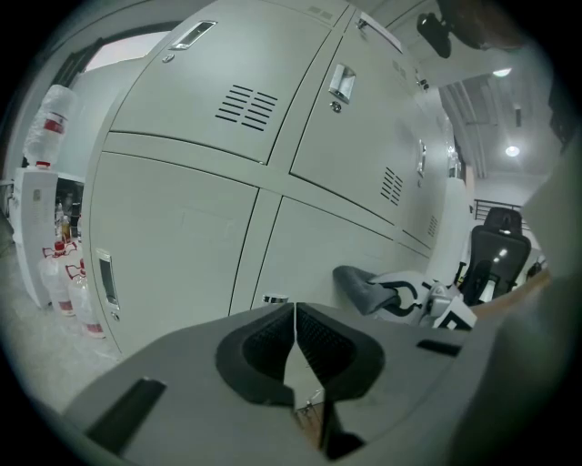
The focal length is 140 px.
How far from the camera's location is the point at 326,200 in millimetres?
194

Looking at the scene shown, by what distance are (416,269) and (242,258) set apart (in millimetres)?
500

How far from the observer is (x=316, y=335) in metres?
0.076

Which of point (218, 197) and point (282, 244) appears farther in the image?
point (282, 244)

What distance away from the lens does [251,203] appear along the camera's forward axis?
0.163 meters

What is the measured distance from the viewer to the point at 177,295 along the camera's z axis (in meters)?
0.153

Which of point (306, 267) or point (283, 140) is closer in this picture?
point (283, 140)

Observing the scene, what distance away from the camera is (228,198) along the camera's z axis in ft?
0.505

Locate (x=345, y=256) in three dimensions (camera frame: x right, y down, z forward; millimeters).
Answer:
(92, 40, 226)

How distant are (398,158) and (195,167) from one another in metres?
0.366

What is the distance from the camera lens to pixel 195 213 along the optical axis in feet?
0.473

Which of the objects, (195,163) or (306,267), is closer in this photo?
(195,163)

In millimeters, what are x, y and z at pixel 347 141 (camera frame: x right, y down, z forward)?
(90, -147, 186)

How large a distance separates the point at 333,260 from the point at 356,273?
45mm

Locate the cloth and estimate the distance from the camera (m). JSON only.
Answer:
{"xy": [359, 289], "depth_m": 0.183}

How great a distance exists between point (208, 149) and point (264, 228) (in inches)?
4.75

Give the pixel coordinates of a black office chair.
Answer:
(496, 255)

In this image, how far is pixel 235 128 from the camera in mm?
138

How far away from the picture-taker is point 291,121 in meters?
0.156
